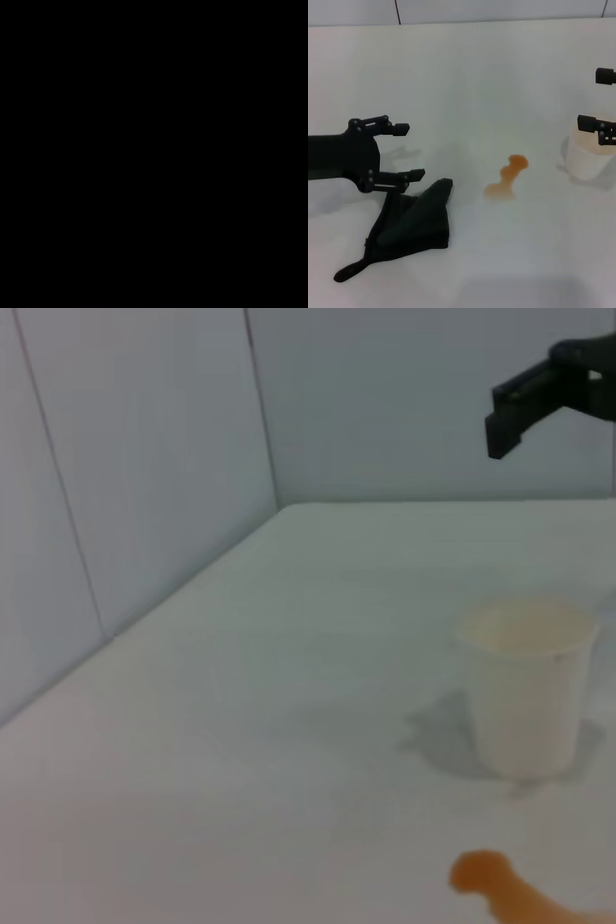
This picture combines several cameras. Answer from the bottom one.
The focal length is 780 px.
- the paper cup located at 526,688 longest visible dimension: 9.7 centimeters
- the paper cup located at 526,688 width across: 6.0 centimeters
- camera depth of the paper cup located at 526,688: 37.9 centimeters
